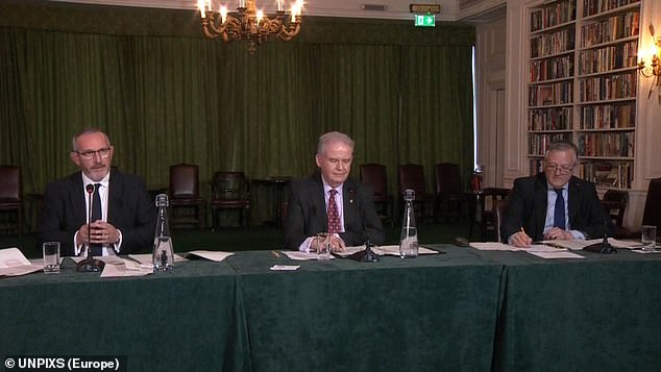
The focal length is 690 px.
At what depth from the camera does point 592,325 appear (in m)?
3.21

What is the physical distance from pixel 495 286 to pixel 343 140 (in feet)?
4.45

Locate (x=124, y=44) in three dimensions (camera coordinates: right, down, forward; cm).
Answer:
(-312, -215, 1047)

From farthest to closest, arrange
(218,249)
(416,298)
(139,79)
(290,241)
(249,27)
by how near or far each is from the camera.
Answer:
(139,79), (218,249), (249,27), (290,241), (416,298)

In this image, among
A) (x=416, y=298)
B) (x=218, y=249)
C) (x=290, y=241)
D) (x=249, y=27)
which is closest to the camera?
(x=416, y=298)

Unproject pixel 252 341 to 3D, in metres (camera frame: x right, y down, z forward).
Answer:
(-0.33, 0.66, 2.95)

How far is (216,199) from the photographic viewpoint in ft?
33.2

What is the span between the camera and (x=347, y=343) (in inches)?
119

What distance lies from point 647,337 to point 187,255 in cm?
225

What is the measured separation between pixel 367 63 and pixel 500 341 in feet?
28.8

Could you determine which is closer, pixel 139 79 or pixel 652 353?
pixel 652 353

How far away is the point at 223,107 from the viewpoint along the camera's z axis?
36.1 ft

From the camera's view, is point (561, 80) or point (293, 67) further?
point (293, 67)

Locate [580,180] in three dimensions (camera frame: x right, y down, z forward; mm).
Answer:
(1683, -35, 4660)

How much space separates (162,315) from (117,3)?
7.63 m

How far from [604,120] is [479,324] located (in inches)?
213

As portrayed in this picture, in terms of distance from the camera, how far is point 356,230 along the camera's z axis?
4293 mm

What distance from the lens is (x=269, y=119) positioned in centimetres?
1121

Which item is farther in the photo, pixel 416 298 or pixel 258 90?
pixel 258 90

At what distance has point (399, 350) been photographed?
3.08m

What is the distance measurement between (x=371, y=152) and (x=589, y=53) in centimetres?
441

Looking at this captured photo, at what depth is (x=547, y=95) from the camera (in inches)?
347

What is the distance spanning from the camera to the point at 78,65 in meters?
10.3
